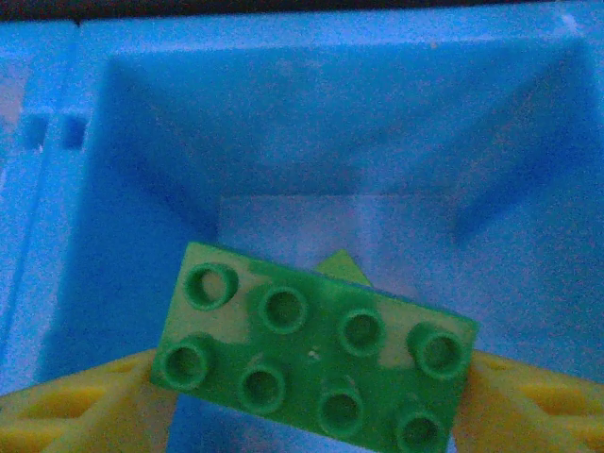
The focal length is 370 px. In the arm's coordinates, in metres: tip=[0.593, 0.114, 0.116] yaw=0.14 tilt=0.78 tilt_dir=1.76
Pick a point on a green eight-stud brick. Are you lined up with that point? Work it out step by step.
Green eight-stud brick: at (316, 363)
Spot straight below the gripper: (308, 367)
Offset right in the picture ≈ 0.002 m
Offset up in the picture ≈ 0.001 m
Picture right, in the arm's axes = (cos(yaw), sin(yaw)) = (cos(0.14), sin(0.14)) = (0.990, 0.140)
Picture up, in the arm's axes = (-sin(yaw), cos(yaw)) = (-0.140, 0.990)
Move = offset right * picture right + offset up * picture up = 0.002 * (0.990, 0.140) + 0.001 * (-0.140, 0.990) = (0.002, 0.001) m
Target = tip + move = (0.593, 0.114) + (0.002, 0.001) = (0.595, 0.115) m
Length of the move = sqrt(0.002^2 + 0.001^2) = 0.002 m
Lined up (within 0.02 m)? 0.002 < 0.02, so yes
